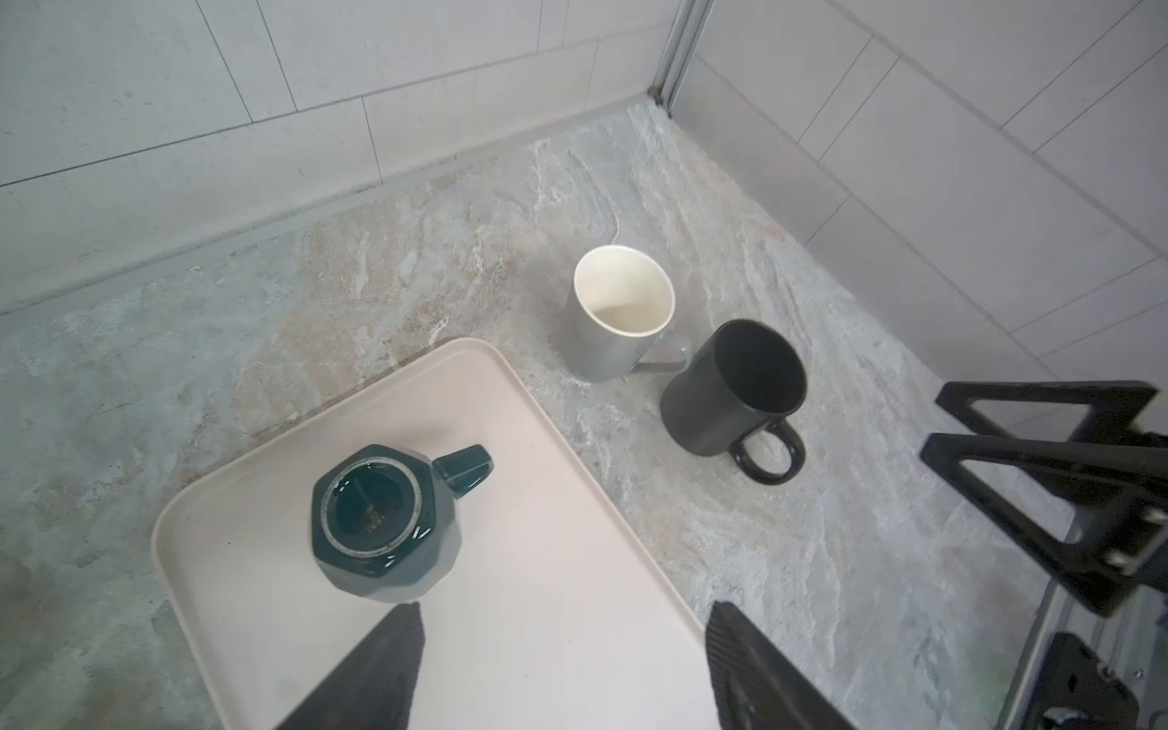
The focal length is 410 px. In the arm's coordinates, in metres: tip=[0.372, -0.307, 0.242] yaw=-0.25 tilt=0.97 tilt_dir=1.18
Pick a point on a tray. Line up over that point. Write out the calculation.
Tray: at (537, 632)
Going straight down, the gripper lands at: (507, 616)
Offset right in the image ≈ 0.021 m
Offset up in the image ≈ -0.010 m
Image right, in the arm's axes = (cos(yaw), sin(yaw)) = (cos(-0.25), sin(-0.25)) = (0.969, -0.247)
Image up, in the arm's axes = (-sin(yaw), cos(yaw)) = (0.247, 0.969)
Move = offset right × image right + offset up × image up = 0.021 × (0.969, -0.247) + (-0.010) × (0.247, 0.969) = (0.018, -0.015) m
Goal = tip + move = (0.372, -0.307) + (0.018, -0.015) = (0.390, -0.322) m
Distance to move = √(0.018² + (-0.015)²) = 0.023 m
Already lined up (within 0.02 m)? 0.023 ≥ 0.02, so no
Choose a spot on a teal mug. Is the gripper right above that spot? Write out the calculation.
Teal mug: at (378, 519)
Going straight down, the gripper lands at: (507, 616)
Offset right in the image ≈ -0.072 m
Offset up in the image ≈ 0.039 m
Image right, in the arm's axes = (cos(yaw), sin(yaw)) = (cos(-0.25), sin(-0.25)) = (0.969, -0.247)
Image up, in the arm's axes = (-sin(yaw), cos(yaw)) = (0.247, 0.969)
Move = offset right × image right + offset up × image up = -0.072 × (0.969, -0.247) + 0.039 × (0.247, 0.969) = (-0.060, 0.056) m
Goal = tip + move = (0.372, -0.307) + (-0.060, 0.056) = (0.312, -0.251) m
Distance to move = √((-0.060)² + 0.056²) = 0.082 m
Lined up (within 0.02 m)? 0.082 ≥ 0.02, so no
